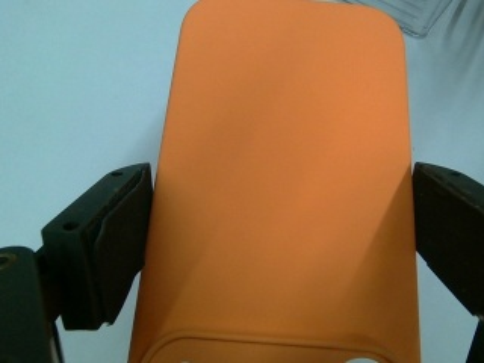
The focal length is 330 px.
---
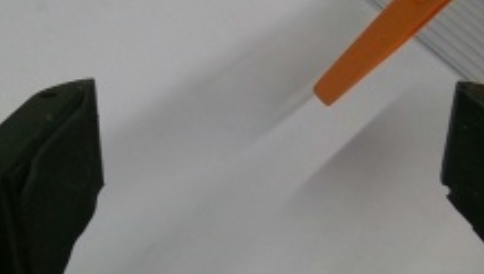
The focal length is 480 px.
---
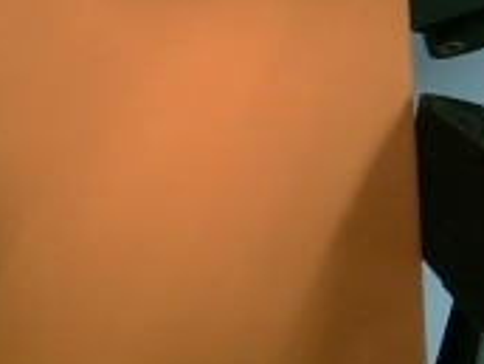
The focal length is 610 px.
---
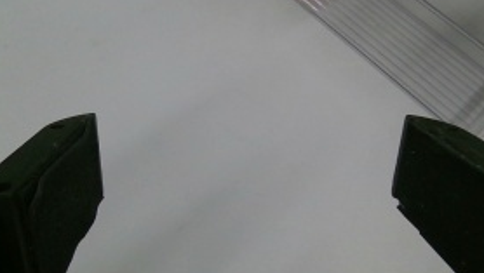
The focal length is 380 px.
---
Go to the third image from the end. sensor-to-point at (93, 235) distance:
23 cm
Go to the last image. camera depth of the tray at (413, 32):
38 cm
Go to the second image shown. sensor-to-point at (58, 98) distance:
9 cm
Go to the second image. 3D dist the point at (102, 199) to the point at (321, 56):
16 cm
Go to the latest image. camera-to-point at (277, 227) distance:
25 cm
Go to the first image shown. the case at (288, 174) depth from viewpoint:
9 cm
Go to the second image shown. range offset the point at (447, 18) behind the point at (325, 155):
7 cm
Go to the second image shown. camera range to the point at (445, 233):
26 cm
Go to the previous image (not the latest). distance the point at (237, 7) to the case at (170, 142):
2 cm
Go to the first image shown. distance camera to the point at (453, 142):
22 cm
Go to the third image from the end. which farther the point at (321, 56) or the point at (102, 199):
the point at (321, 56)
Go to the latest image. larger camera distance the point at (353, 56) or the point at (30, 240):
the point at (353, 56)
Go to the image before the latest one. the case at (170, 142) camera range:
8 cm
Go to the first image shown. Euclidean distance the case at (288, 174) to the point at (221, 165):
2 cm
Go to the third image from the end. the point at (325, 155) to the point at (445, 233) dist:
8 cm
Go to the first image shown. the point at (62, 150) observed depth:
21 cm
